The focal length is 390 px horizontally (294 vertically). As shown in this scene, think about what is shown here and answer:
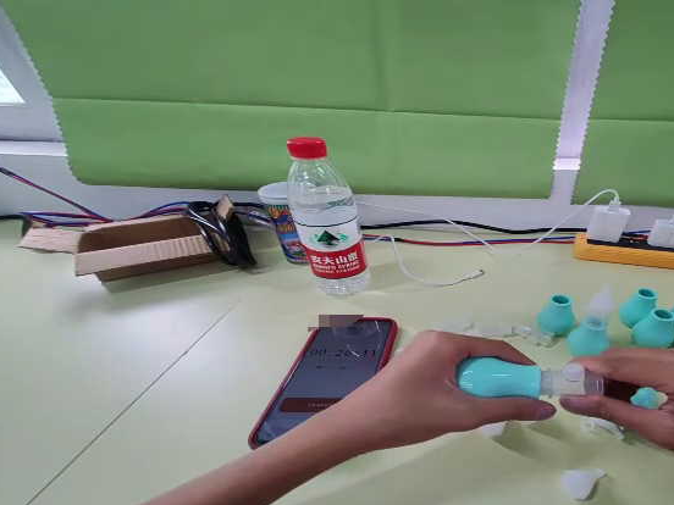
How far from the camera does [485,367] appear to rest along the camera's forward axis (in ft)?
0.617

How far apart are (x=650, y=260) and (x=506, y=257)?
195mm

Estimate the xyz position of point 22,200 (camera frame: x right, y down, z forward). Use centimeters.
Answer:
(-43.6, -9.9, 79.0)

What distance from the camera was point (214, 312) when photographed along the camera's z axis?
0.499 metres

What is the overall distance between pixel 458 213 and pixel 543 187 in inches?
5.49

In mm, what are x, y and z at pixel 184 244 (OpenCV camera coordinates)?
(-174, -12, 582)

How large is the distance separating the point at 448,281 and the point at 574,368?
295mm

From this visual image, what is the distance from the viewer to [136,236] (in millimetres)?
610

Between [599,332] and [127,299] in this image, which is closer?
[599,332]

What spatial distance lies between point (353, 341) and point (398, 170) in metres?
0.336

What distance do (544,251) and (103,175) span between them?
0.660 m

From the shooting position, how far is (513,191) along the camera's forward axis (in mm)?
529

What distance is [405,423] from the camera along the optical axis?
175 mm

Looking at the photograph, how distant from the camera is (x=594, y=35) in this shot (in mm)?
403

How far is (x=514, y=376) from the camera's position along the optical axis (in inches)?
7.17

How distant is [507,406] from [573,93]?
1.693ft

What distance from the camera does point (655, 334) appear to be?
0.282 m

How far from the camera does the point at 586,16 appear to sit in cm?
40.2

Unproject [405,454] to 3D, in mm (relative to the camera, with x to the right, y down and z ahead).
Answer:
(46, 191, 271)
